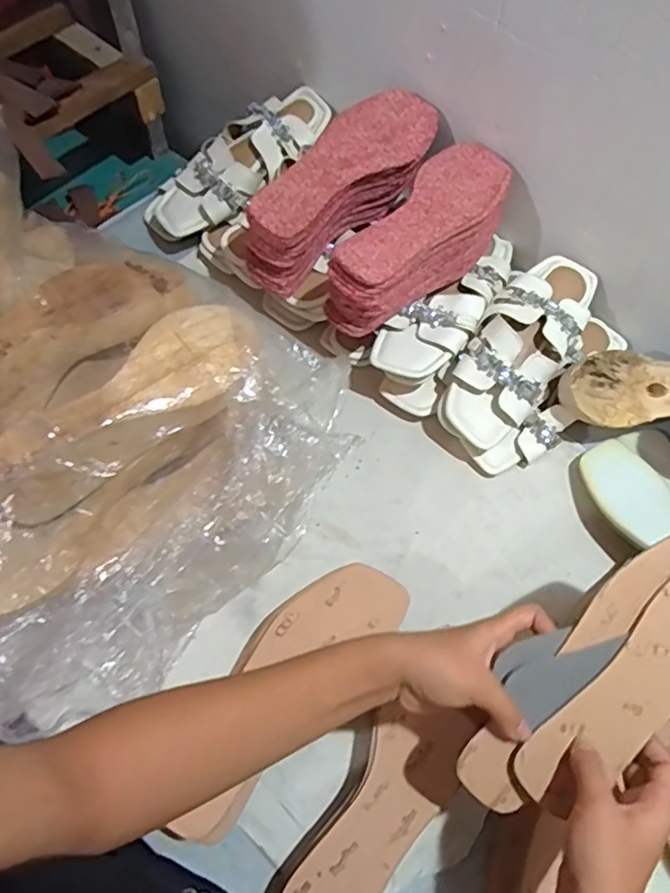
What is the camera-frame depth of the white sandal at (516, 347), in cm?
66.2
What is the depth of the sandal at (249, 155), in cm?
76.2
